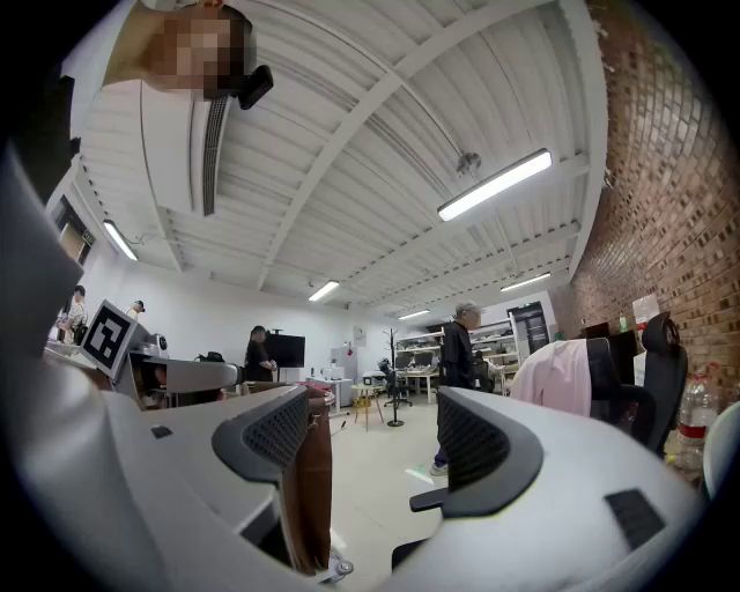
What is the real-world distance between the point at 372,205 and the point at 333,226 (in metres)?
0.651

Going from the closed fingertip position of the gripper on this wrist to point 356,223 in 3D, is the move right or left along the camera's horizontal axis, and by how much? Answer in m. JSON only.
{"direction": "left", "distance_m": 0.225}

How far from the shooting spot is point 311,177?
1454mm

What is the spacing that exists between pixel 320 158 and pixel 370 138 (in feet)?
1.583

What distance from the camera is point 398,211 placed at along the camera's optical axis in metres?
2.121

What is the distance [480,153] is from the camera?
1.289 meters

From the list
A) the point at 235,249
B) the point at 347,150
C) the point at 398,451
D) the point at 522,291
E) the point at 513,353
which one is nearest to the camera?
the point at 347,150

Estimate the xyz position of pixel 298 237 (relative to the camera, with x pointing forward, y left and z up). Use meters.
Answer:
(2.483, 1.142, 0.911)

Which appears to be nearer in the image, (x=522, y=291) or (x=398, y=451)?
(x=398, y=451)

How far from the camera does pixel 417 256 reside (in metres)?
3.176

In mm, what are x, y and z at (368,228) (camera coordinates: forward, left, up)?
(2414, 74, 988)

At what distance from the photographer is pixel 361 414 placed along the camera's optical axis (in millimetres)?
3355

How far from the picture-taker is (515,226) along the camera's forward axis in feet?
7.453

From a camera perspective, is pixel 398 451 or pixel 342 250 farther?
pixel 342 250

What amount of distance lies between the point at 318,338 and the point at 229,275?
2716mm

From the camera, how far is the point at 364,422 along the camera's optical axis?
2.869m

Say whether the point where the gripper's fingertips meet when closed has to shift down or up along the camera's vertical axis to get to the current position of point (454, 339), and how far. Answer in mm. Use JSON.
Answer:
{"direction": "down", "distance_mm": 294}

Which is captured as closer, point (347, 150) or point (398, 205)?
point (347, 150)

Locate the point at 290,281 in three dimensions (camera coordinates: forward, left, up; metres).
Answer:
(3.882, 1.946, 0.364)

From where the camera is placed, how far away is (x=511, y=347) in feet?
12.500

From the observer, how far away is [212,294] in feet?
9.970

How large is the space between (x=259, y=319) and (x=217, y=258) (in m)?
1.648

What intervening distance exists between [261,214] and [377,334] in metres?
4.928

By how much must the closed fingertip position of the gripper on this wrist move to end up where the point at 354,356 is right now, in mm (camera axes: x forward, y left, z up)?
(4473, 509, -1567)

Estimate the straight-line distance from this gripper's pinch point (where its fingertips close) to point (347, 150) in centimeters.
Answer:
189.8

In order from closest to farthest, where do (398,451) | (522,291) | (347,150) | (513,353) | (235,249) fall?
1. (347,150)
2. (398,451)
3. (235,249)
4. (513,353)
5. (522,291)

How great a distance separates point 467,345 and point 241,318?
169.23 inches
